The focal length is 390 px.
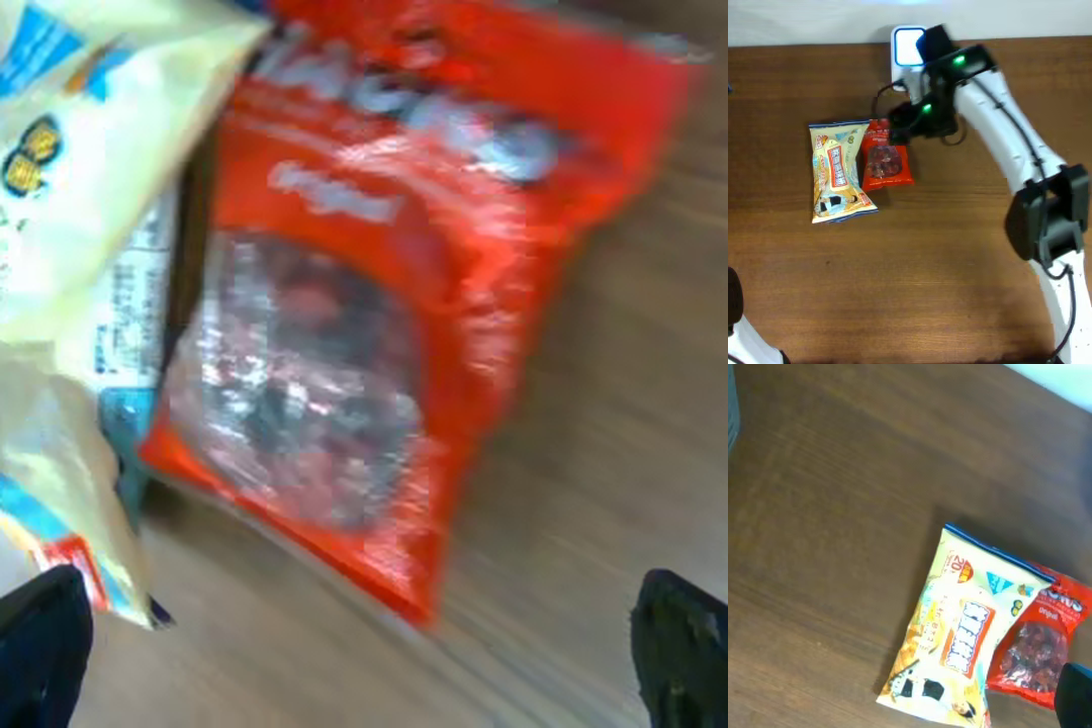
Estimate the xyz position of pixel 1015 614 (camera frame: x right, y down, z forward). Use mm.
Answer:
(117, 77, 443)

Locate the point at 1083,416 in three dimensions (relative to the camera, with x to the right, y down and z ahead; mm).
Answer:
(233, -176, 549)

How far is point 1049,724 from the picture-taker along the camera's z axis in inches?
19.40

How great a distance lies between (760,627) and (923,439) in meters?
0.304

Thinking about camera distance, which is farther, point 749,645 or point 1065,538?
point 1065,538

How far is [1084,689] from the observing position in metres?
0.088

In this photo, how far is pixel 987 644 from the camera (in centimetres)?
43.9

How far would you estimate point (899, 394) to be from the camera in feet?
1.620

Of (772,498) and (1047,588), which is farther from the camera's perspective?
(1047,588)

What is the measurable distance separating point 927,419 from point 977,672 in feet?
1.032

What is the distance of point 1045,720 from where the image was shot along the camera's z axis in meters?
0.492

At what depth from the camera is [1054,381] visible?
0.531m

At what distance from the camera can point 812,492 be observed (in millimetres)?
455

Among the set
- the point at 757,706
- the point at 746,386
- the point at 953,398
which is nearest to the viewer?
the point at 757,706

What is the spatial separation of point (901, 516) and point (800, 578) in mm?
144

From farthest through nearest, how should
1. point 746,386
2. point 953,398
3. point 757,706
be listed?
point 953,398, point 746,386, point 757,706

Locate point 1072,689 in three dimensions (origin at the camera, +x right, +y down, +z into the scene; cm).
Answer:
(3.8, 3.4, 9.3)

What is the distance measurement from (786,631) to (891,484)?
0.216 meters

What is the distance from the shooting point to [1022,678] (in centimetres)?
45.8

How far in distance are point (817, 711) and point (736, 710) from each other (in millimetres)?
90

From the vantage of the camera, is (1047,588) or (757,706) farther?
(1047,588)

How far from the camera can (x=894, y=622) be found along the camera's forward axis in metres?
0.461

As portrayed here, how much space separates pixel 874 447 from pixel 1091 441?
298 mm
